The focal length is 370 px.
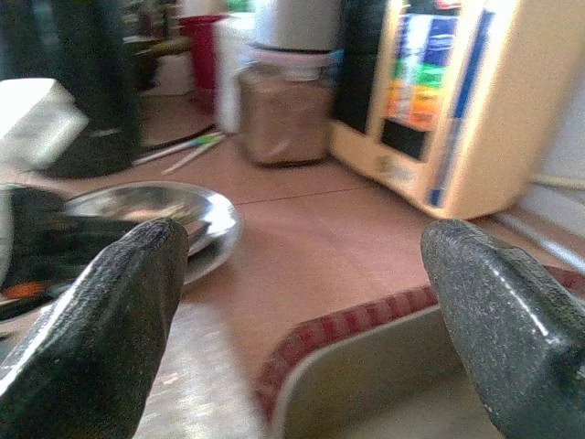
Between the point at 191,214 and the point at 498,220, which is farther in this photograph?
the point at 498,220

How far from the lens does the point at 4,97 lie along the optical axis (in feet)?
0.595

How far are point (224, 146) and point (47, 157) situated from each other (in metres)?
0.371

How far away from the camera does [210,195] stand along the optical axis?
34.2 cm

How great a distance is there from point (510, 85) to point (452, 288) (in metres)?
0.295

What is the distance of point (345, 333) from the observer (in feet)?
0.861

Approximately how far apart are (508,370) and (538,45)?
32.9 centimetres

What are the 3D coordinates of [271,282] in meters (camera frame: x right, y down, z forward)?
(-0.015, 0.057, 0.297)

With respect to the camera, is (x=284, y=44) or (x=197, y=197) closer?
(x=197, y=197)

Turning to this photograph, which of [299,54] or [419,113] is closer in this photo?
[419,113]

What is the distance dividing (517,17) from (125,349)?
34.0 cm

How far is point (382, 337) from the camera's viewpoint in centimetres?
27.9

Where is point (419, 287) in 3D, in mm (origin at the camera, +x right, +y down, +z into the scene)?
(109, 63, 305)

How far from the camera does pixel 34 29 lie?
1.183ft

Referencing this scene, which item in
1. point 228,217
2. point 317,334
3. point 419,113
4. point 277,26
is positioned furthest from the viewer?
point 277,26

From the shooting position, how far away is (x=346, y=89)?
1.498 feet

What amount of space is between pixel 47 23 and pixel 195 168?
211 millimetres

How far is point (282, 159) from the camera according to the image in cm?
48.5

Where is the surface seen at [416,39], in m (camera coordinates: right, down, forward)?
(0.122, -0.167, 0.347)

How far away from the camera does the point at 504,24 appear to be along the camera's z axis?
27.6cm

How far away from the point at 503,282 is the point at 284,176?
41.9 centimetres

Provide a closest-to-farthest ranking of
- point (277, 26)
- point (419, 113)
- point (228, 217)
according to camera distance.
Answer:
point (228, 217) → point (419, 113) → point (277, 26)

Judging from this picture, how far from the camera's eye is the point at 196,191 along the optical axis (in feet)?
1.133
